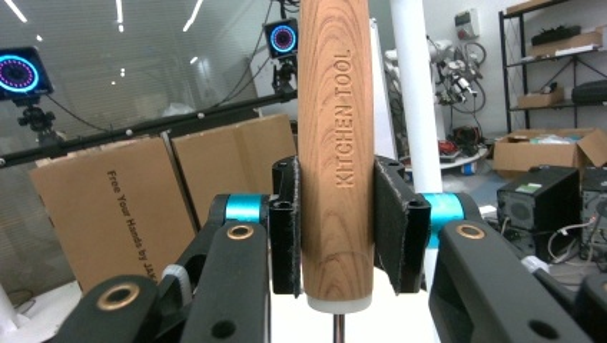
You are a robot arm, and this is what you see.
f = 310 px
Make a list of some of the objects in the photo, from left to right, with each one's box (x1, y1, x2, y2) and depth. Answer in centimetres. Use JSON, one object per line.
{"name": "brown cardboard box", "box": [30, 139, 195, 292], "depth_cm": 166.7}
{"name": "brown cardboard box", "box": [173, 114, 296, 224], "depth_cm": 196.0}
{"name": "black camera ring light", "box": [271, 26, 296, 53], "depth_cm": 118.1}
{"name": "brown cardboard box", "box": [492, 129, 607, 179], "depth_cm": 226.3}
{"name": "black power supply box", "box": [497, 166, 581, 262], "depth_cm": 133.0}
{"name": "brown cardboard box", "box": [518, 87, 564, 109], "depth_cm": 249.4}
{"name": "brown cardboard box", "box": [528, 31, 603, 56], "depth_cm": 210.3}
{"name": "black power supply box", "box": [581, 167, 607, 262], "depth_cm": 133.7}

